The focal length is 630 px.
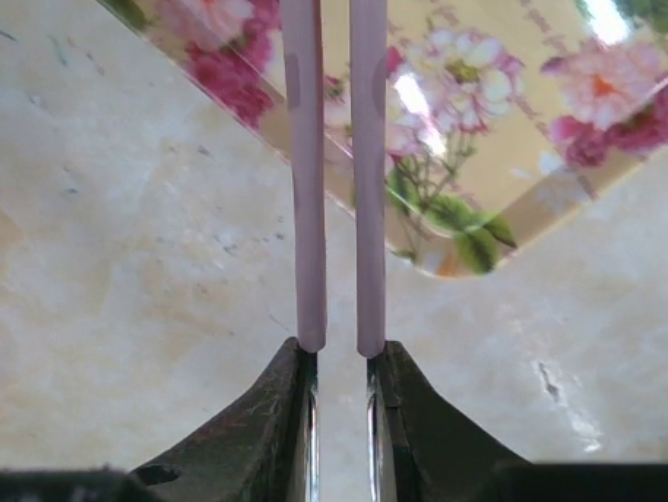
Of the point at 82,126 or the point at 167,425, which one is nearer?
the point at 82,126

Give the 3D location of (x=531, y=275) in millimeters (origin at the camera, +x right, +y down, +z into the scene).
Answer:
(78, 10, 247)

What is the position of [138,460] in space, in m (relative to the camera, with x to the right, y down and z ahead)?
(-0.099, 0.106, 0.322)

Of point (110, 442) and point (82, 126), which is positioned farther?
point (110, 442)

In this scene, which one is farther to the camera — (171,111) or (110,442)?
(110,442)

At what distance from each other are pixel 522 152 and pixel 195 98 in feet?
0.367

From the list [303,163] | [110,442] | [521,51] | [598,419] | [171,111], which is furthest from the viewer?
[110,442]

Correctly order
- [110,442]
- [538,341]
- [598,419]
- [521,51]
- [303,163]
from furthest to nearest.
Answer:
[110,442]
[598,419]
[538,341]
[521,51]
[303,163]

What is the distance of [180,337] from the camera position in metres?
0.273

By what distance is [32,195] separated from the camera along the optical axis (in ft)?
0.780

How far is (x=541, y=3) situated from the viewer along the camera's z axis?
0.609ft

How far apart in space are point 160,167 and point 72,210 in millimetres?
40

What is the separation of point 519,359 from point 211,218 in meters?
0.144

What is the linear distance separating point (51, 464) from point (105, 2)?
0.804 feet

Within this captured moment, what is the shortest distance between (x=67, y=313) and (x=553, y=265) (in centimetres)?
20.0

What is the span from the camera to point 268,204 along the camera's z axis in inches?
9.24

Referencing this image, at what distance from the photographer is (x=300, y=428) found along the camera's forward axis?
10.8 centimetres

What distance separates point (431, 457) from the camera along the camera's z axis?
0.078 m

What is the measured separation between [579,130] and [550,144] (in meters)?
0.010

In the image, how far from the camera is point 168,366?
28.4 centimetres

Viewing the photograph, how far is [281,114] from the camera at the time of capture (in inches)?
8.16

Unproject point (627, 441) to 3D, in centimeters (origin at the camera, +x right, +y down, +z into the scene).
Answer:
(14.4, 9.3, 29.9)

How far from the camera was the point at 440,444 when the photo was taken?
8.3cm
